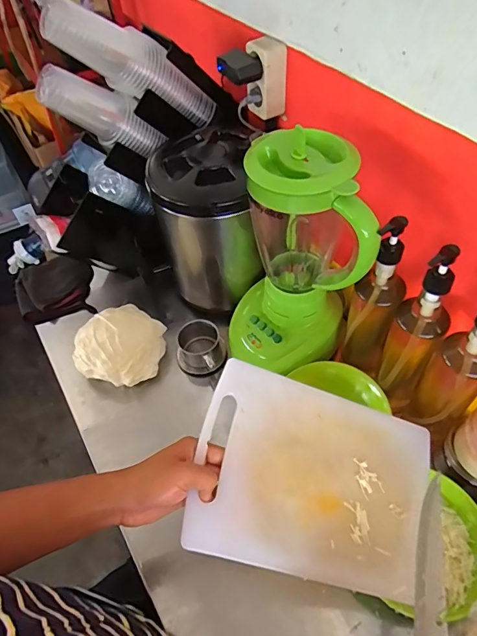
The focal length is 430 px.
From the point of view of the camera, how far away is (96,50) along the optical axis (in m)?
0.641

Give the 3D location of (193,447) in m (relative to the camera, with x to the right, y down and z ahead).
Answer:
(-0.050, 0.144, 0.474)

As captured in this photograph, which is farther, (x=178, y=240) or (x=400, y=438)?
(x=178, y=240)

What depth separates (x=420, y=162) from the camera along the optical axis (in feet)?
1.694

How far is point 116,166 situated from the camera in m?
0.722

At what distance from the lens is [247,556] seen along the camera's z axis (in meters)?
0.442

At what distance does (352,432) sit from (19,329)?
170.2 centimetres

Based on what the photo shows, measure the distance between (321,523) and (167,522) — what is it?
0.410 metres

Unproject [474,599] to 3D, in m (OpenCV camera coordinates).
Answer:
(0.266, 0.317, 0.479)

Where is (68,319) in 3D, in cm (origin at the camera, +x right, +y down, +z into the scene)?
(-34.1, 0.3, 85.2)

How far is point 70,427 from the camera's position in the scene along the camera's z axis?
1499mm

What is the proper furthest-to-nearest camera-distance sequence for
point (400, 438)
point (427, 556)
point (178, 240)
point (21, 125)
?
point (21, 125) > point (178, 240) > point (400, 438) > point (427, 556)

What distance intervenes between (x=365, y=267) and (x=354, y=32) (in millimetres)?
287

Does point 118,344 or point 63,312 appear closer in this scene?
point 118,344

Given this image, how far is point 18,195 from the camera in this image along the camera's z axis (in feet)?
5.538

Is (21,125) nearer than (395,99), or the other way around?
(395,99)

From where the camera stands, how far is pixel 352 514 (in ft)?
1.619

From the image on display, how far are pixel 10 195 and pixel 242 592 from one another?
1.663m

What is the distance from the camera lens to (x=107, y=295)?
3.016 feet

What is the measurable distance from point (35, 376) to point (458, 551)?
1576 millimetres

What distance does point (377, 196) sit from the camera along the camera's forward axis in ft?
1.982

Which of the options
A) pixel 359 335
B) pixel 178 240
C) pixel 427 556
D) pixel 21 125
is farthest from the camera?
pixel 21 125

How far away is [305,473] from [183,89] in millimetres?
642
